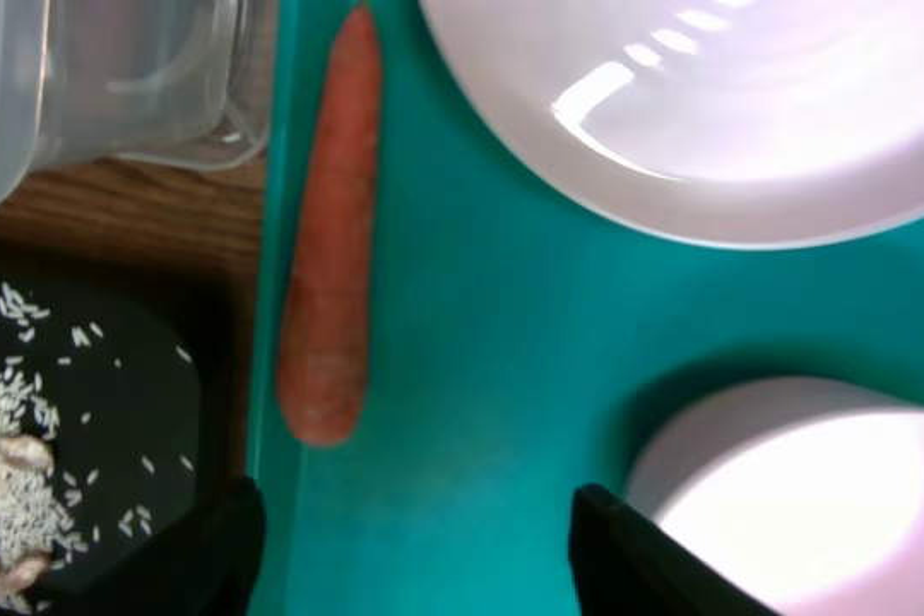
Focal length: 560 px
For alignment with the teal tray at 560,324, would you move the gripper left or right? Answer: Right, judging by the image.
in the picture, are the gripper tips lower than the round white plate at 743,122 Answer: Yep.
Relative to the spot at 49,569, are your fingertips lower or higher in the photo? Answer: In the photo, the fingertips appear higher than the spot at 49,569.
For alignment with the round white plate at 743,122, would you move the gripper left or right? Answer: Right, judging by the image.
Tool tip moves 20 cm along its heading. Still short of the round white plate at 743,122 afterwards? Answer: Nope
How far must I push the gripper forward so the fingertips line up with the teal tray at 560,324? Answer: Roughly 91 mm ahead of the tips.
